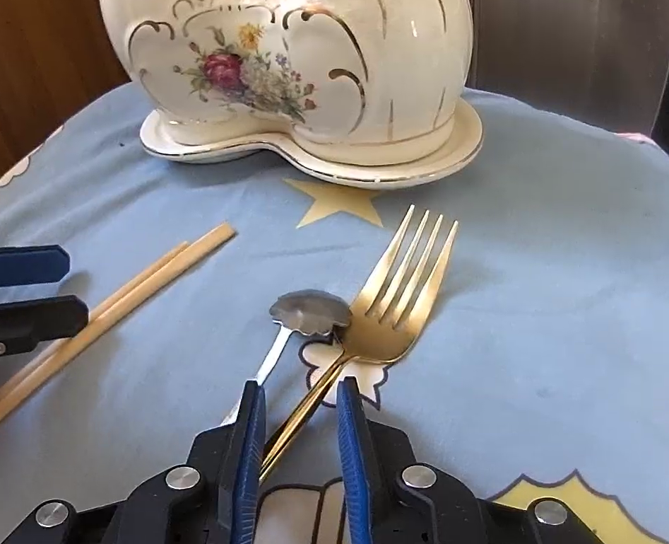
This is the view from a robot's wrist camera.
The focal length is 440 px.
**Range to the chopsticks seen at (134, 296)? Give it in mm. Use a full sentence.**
The range from the camera to the chopsticks seen at (134, 296) is 163 millimetres.

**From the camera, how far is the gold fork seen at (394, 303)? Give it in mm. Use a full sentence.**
Looking through the camera, the gold fork seen at (394, 303) is about 152 millimetres away.

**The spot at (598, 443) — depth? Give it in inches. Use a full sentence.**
Relative to the camera, the spot at (598, 443) sits at a depth of 4.3 inches.

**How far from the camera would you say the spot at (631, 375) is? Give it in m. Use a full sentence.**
From where the picture was taken, the spot at (631, 375) is about 0.122 metres away.

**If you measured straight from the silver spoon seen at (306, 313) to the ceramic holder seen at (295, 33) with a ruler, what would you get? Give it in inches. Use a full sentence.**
The ceramic holder seen at (295, 33) lies at a distance from the silver spoon seen at (306, 313) of about 3.8 inches.

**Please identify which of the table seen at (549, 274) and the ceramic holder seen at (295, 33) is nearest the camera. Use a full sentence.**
Between the table seen at (549, 274) and the ceramic holder seen at (295, 33), the one more in the foreground is the ceramic holder.

